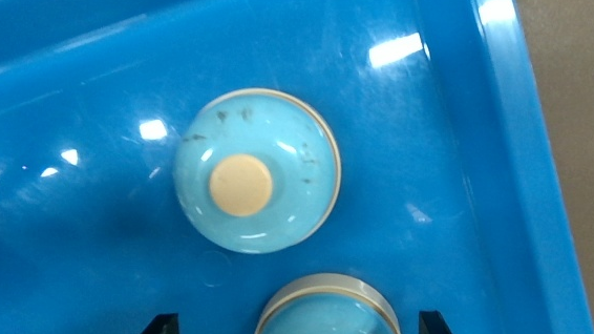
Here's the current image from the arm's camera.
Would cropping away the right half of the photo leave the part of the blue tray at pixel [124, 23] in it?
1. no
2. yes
2
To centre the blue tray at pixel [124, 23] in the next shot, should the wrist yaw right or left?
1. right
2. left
2
